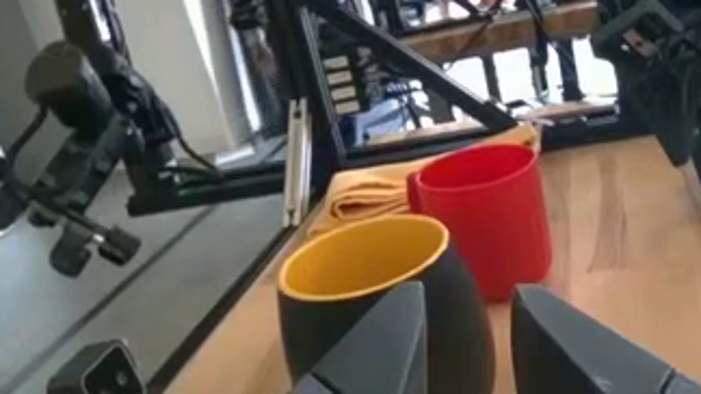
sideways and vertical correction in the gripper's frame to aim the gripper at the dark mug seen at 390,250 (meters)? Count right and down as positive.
(-0.026, 0.106)
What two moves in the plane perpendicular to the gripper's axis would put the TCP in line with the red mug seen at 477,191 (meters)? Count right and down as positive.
(0.025, 0.101)
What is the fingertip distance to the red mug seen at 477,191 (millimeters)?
339
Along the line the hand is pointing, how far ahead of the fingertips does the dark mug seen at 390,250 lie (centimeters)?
24.7
